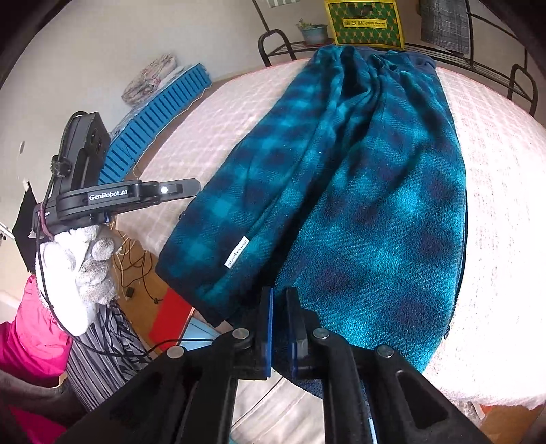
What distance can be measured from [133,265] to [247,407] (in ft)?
2.59

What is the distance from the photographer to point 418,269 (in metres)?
0.11

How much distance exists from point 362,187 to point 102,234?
0.763ft

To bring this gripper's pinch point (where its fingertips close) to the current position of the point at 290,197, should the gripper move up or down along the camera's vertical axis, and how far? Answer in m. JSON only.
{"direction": "up", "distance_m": 0.072}

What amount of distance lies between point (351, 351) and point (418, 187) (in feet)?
0.46

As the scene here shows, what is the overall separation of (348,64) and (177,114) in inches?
71.96

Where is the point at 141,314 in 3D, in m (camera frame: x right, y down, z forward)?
(-0.521, 0.298, 0.657)

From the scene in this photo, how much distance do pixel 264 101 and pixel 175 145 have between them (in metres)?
0.25

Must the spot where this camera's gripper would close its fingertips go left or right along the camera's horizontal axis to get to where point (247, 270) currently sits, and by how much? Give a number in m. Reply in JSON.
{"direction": "left", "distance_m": 0.022}

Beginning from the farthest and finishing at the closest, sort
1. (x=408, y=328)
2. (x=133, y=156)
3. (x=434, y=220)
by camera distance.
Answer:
(x=133, y=156) → (x=434, y=220) → (x=408, y=328)

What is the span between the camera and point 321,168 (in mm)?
197

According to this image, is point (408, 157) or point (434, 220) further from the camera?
point (408, 157)

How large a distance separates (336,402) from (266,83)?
561mm

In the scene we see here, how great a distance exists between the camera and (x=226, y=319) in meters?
0.15

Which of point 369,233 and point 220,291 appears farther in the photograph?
point 220,291

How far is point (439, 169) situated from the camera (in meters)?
0.14

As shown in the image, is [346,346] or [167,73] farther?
[167,73]

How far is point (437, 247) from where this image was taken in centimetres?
10.8

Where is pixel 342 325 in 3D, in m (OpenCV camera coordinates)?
(0.042, 0.054, 0.117)

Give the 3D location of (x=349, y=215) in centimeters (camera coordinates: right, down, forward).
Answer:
(5.6, -1.7, 15.0)

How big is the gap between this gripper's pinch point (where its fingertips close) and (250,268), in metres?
0.04

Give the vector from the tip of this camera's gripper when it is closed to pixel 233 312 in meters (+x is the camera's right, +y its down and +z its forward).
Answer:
(-0.033, 0.021, 0.024)

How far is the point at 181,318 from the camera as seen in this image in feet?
1.86

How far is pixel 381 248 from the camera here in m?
0.13

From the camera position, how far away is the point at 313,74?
0.29m

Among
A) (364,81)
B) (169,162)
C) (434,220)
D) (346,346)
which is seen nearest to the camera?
(346,346)

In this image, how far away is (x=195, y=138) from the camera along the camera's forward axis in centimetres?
40.3
